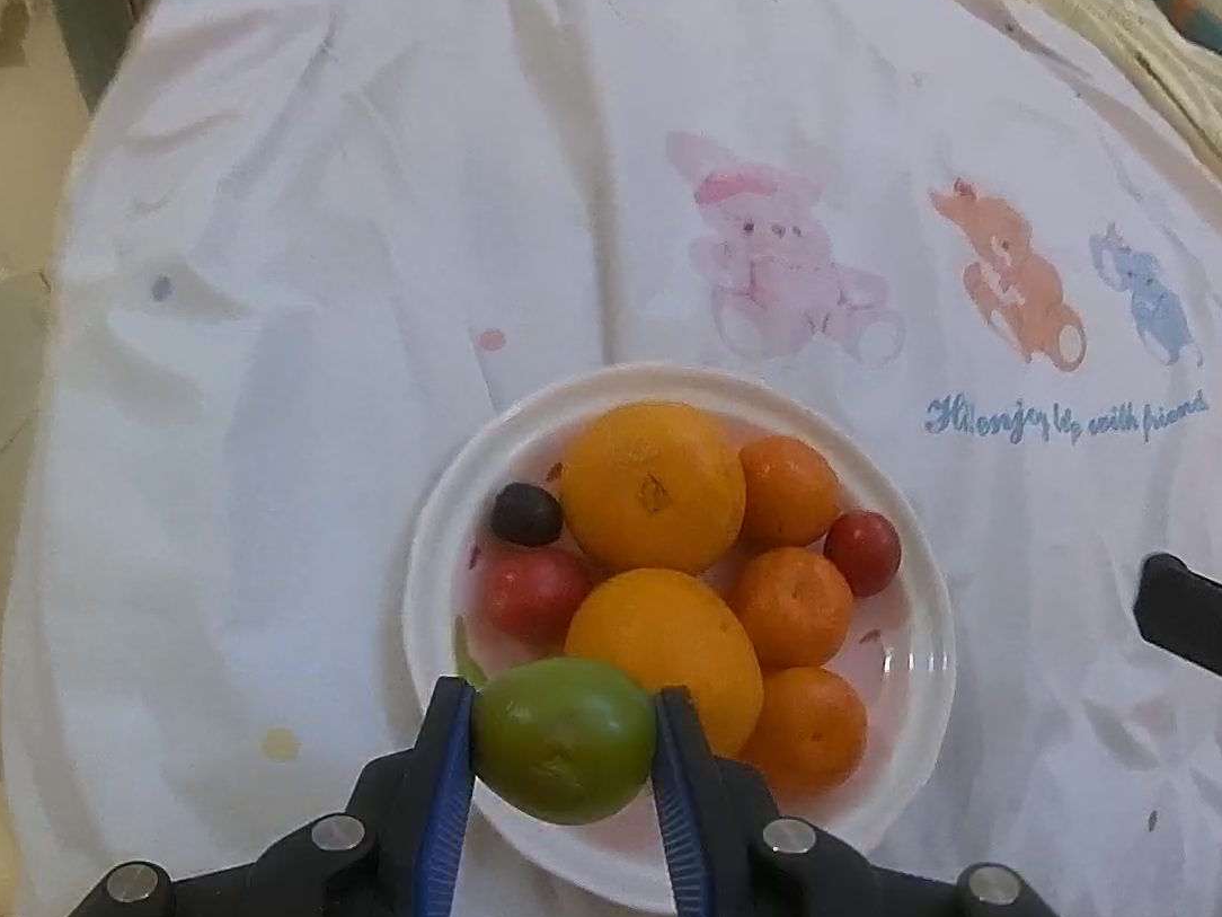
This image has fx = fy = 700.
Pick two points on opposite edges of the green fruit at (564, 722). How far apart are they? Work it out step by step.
Actual size ≈ 2.9 cm
Endpoints: (564, 655), (564, 825)
Size in pixels = 825 - 655 = 170 px
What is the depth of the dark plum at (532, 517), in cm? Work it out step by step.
Actual size ≈ 2.5 cm
Endpoints: (488, 506), (563, 525)
Size in pixels = √((563 - 488)² + (525 - 506)²) = 77 px
Distance = focal length · actual size / size in pixels = 700 · 2.5 / 77 = 22.7 cm
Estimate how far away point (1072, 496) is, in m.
0.284
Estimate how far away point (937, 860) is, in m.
0.218
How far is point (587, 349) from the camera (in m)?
0.277
